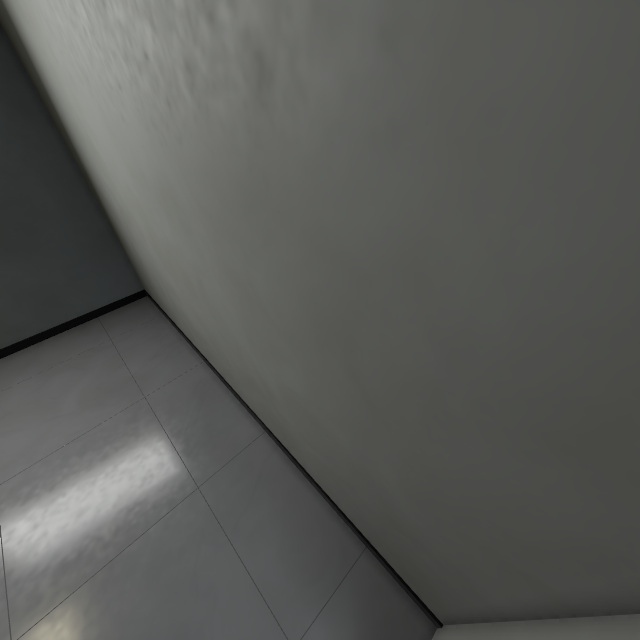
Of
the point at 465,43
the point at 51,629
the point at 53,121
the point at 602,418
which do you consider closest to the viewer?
the point at 465,43

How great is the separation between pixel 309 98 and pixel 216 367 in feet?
6.132

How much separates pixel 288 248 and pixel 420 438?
0.477 meters

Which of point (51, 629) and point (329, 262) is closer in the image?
point (329, 262)

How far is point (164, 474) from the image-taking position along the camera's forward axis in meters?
1.588

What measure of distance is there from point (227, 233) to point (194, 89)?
305mm

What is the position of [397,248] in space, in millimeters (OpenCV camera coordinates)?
(107, -99, 391)

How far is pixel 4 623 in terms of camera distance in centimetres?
117.2

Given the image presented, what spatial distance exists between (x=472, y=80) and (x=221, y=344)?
4.782 feet

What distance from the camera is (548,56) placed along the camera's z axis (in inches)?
8.26

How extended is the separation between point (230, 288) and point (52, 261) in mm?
2219

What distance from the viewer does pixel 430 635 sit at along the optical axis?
3.663ft

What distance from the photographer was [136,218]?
4.916 feet

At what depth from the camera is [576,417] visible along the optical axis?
0.326m

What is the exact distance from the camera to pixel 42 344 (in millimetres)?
2378

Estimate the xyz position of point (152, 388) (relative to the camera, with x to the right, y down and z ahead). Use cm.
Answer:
(-119.9, 49.0, 201.9)

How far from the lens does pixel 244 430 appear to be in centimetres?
176.7

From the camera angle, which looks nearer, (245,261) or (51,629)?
(245,261)

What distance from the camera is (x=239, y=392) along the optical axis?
1812 mm

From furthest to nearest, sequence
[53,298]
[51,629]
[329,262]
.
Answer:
1. [53,298]
2. [51,629]
3. [329,262]

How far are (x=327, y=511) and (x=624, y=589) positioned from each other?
1.260 m

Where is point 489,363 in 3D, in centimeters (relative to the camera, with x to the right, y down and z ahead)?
(22.5, 5.8, 37.5)

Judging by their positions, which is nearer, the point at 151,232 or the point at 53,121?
the point at 151,232
